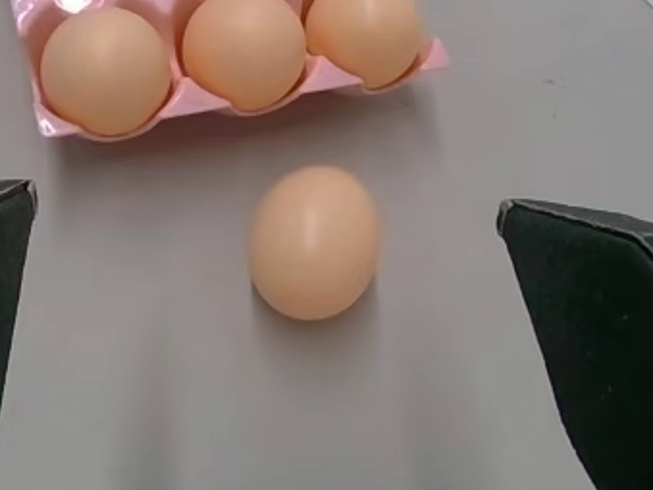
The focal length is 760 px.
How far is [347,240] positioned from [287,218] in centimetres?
1.7

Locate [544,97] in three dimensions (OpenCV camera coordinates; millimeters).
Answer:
(78, -54, 285)

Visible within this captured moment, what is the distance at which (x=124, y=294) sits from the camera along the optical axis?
211 millimetres

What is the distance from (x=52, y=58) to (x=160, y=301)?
2.99 inches

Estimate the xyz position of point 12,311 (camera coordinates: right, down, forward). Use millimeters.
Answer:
(-38, 8, 89)

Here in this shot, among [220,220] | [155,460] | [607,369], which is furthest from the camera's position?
[220,220]

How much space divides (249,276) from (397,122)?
0.265ft

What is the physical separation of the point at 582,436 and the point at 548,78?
223 mm

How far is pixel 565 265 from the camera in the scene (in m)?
0.09

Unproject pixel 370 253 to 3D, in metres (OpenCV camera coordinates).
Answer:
(0.011, 0.002, 0.212)

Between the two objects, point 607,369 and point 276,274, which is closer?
point 607,369

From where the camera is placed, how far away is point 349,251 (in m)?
0.20

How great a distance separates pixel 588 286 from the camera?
0.09 meters

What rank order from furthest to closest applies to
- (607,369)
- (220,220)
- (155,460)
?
(220,220) → (155,460) → (607,369)

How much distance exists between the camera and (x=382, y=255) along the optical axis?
23.7cm

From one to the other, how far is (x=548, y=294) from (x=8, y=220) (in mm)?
65

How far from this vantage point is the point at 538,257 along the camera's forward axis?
100 millimetres

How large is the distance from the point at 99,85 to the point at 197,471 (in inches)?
4.16

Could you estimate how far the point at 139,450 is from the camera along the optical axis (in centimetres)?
19.4

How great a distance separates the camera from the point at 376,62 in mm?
238

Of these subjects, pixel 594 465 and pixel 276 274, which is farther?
pixel 276 274

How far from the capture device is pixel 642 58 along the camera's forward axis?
0.31 m
